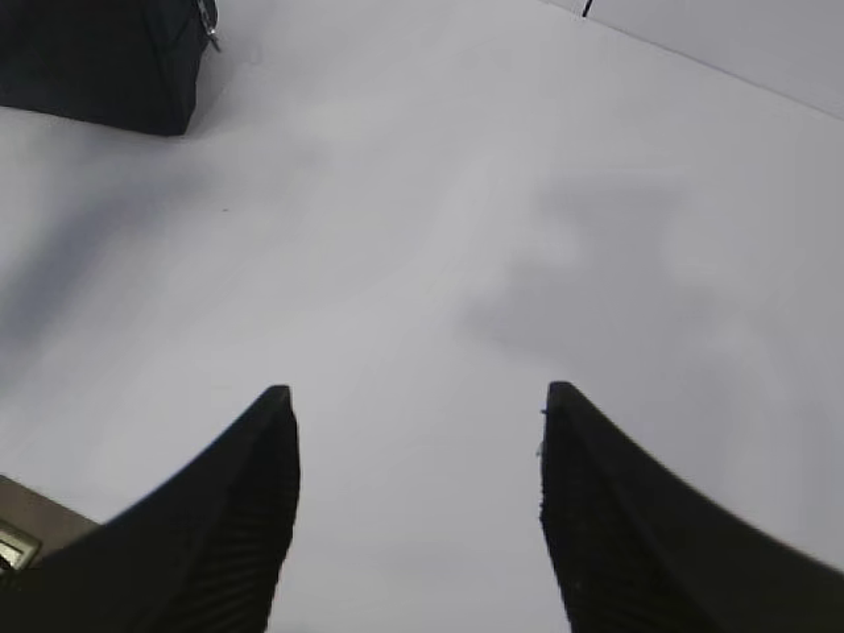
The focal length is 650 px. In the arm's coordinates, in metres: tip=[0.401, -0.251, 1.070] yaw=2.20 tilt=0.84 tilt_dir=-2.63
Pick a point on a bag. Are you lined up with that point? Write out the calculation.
Bag: pixel (110, 62)
Going straight down, the gripper lands at: (347, 531)
Offset right in the picture ≈ -0.169 m
Offset up in the picture ≈ 0.293 m
Picture right, in the arm's axes = (cos(yaw), sin(yaw)) = (cos(2.20), sin(2.20)) = (-0.589, 0.808)
Picture up, in the arm's axes = (-sin(yaw), cos(yaw)) = (-0.808, -0.589)
Move = offset right × picture right + offset up × picture up = -0.169 × (-0.589, 0.808) + 0.293 × (-0.808, -0.589) = (-0.137, -0.309) m
New position = tip + move = (0.401, -0.251) + (-0.137, -0.309) = (0.264, -0.560) m
Length of the move = √((-0.137)² + (-0.309)²) = 0.338 m
Lined up (within 0.02 m)? 0.338 ≥ 0.02, so no
